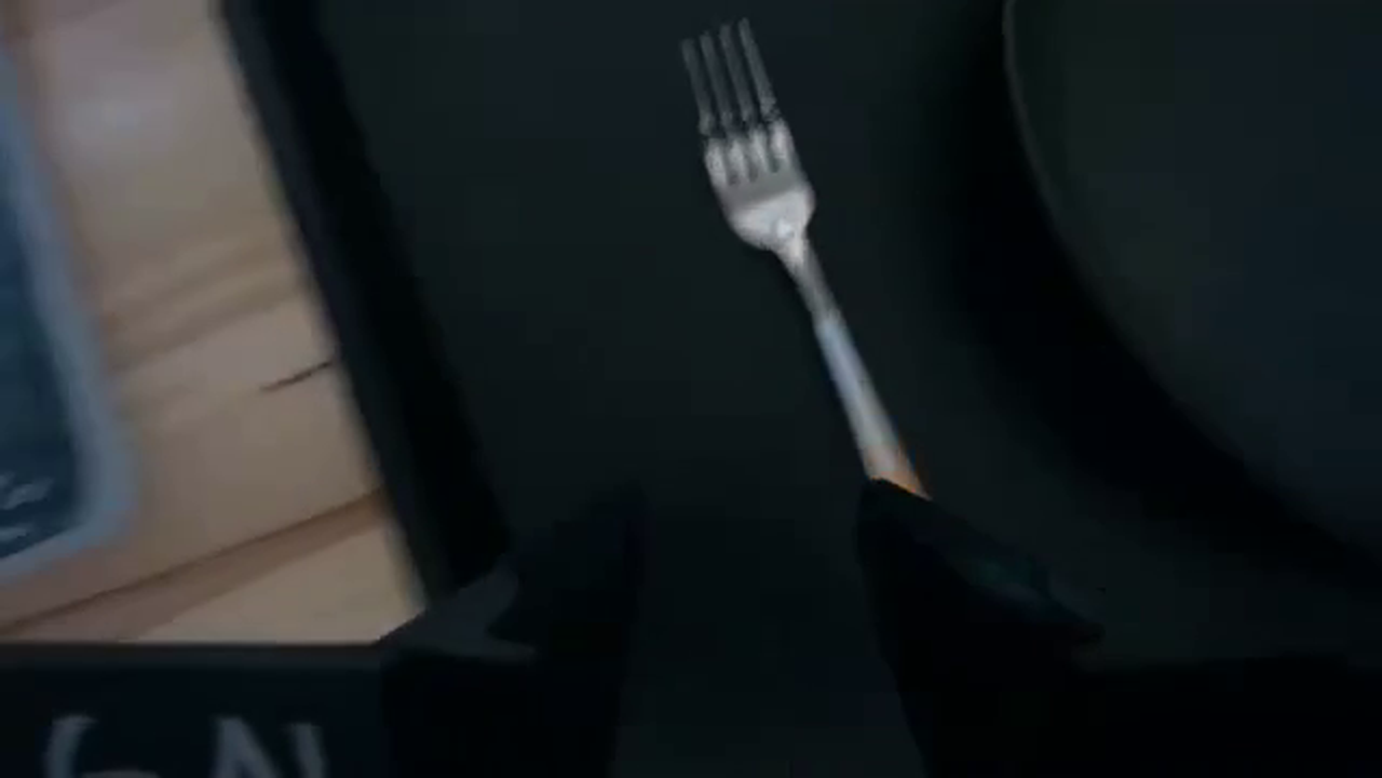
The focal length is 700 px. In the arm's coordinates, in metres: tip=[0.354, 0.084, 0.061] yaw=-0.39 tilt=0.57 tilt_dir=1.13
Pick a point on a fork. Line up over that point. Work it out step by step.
Fork: pixel (761, 173)
Going straight down, the gripper lands at: (730, 531)
Error right in the image ≈ 0.009 m
Error up in the image ≈ 0.093 m
Image right, in the arm's axes = (cos(yaw), sin(yaw)) = (cos(-0.39), sin(-0.39)) = (0.925, -0.380)
Image up, in the arm's axes = (-sin(yaw), cos(yaw)) = (0.380, 0.925)
Move = error right × image right + error up × image up = 0.009 × (0.925, -0.380) + 0.093 × (0.380, 0.925) = (0.044, 0.083) m
Goal = tip + move = (0.354, 0.084) + (0.044, 0.083) = (0.398, 0.167) m
Length of the move = √(0.044² + 0.083²) = 0.094 m
Lined up already (within 0.02 m)? 0.094 ≥ 0.02, so no
